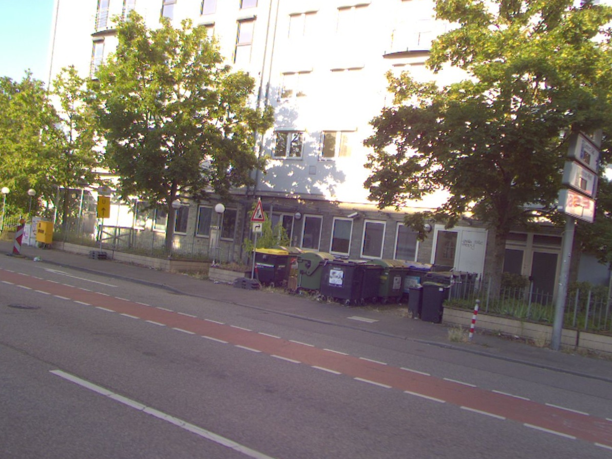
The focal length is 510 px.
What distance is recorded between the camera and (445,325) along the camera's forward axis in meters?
13.6

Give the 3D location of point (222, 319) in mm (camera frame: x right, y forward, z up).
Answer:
(-1754, 10554, -1832)

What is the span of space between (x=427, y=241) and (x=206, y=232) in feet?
38.8

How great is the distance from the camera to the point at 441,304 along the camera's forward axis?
13883mm

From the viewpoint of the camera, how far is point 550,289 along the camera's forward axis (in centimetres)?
1852

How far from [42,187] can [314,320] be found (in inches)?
939

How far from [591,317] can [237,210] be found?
53.5ft

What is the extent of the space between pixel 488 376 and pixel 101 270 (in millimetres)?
14347

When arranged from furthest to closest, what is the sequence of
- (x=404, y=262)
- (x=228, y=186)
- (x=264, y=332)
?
(x=228, y=186) → (x=404, y=262) → (x=264, y=332)

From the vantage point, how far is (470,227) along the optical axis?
20.1 meters

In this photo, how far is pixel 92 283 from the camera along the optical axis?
14.3 metres

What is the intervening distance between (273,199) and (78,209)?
47.8ft

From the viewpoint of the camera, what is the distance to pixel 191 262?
2085cm

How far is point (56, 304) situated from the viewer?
9.46m

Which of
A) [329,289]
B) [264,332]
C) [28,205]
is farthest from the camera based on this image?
[28,205]

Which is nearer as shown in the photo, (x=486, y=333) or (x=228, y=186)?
(x=486, y=333)

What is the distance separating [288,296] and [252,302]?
6.82ft

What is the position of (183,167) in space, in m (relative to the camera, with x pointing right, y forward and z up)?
(-4.51, 18.64, 2.19)

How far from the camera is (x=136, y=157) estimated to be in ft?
63.9

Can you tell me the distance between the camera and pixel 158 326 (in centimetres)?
847

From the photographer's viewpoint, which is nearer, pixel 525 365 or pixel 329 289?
pixel 525 365

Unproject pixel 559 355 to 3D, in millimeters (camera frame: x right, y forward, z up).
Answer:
(5607, 11197, -2693)

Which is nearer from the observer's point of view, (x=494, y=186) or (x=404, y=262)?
(x=494, y=186)
